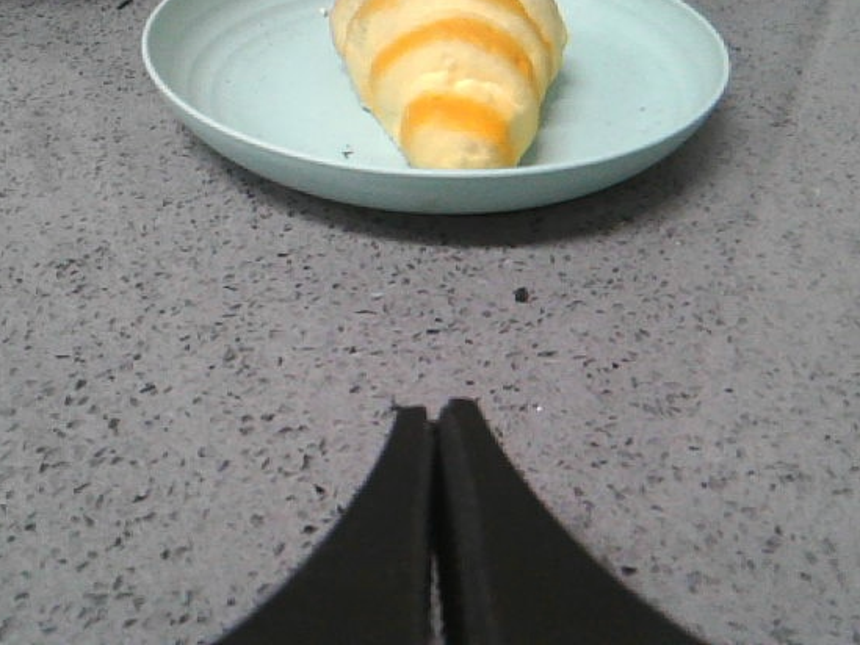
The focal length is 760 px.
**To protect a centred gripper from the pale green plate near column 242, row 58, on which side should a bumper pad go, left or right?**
left

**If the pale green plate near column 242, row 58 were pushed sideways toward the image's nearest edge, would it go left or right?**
left

